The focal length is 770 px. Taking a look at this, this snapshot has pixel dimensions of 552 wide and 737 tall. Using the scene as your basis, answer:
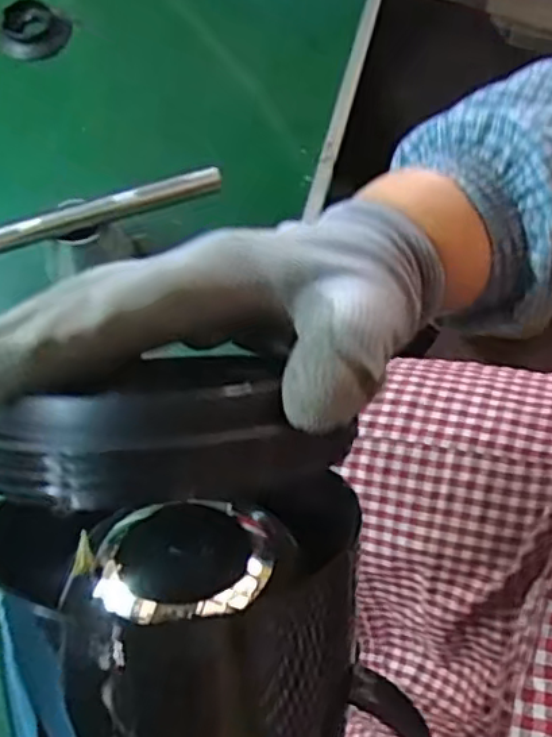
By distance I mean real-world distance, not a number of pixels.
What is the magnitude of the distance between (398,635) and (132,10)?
567 mm

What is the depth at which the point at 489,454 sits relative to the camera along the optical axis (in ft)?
1.542

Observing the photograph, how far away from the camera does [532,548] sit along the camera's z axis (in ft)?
1.460

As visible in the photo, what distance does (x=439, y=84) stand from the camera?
882mm

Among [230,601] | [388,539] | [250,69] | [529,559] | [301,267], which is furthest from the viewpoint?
[250,69]

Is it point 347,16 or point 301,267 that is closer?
point 301,267

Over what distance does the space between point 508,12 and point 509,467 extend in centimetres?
60.5

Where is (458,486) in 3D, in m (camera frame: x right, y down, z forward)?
(0.114, 0.074, 0.471)

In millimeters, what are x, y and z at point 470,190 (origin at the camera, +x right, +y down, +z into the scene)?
(77, -70, 302)

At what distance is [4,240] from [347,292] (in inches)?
14.01

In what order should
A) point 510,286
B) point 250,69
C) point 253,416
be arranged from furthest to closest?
point 250,69 → point 510,286 → point 253,416

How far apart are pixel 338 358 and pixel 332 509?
0.102 metres

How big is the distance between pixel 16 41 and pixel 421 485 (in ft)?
1.629

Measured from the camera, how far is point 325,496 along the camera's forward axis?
30.3 cm

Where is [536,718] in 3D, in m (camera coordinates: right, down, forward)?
(0.097, 0.130, 0.275)

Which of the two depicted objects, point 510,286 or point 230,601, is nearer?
point 230,601

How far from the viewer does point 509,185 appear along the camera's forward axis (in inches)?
11.98

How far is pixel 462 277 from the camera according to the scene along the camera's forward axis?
1.016ft

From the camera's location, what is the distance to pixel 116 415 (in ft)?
0.698

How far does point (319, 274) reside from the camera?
25.2cm

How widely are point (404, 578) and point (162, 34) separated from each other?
50.8 centimetres

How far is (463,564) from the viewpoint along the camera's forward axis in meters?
0.472

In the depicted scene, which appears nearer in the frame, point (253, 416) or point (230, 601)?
point (253, 416)
